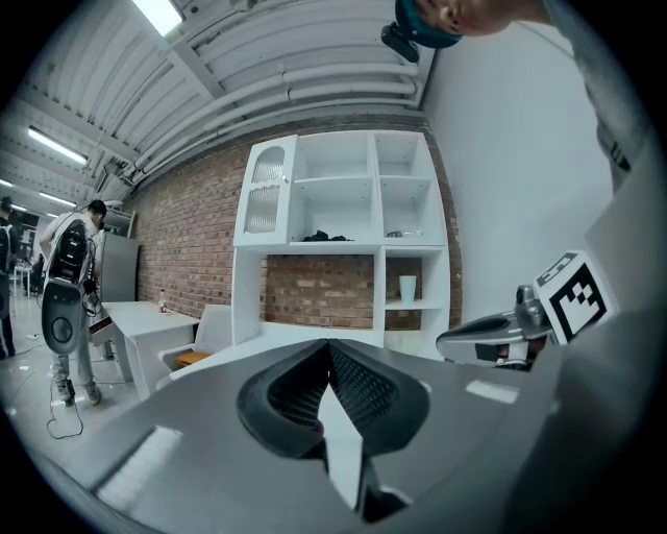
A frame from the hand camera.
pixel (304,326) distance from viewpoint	86.9 cm
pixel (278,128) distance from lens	117.3 cm
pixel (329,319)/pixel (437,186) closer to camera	pixel (437,186)
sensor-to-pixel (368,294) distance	91.8 cm
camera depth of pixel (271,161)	74.7 cm
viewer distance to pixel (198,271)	112.1 cm
